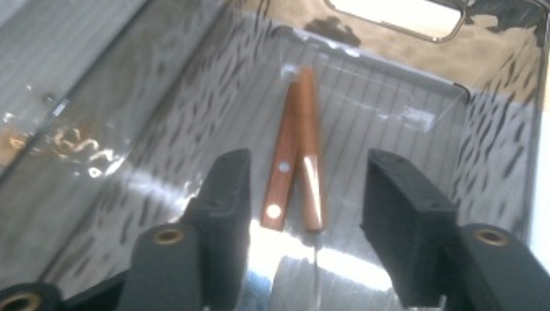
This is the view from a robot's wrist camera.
Depth reading at point (515, 225)?
A) 13cm B) 26cm
Answer: A) 13cm
Less than 10cm between the lens and point (57, 175)?
A) No B) Yes
Answer: A) No
Any idea how far point (253, 119) is from point (515, 225)?
A) 15cm B) 56cm C) 24cm D) 37cm
Answer: A) 15cm
Could you estimate how far point (7, 116) is from the camera?
A) 23cm B) 35cm
Answer: A) 23cm
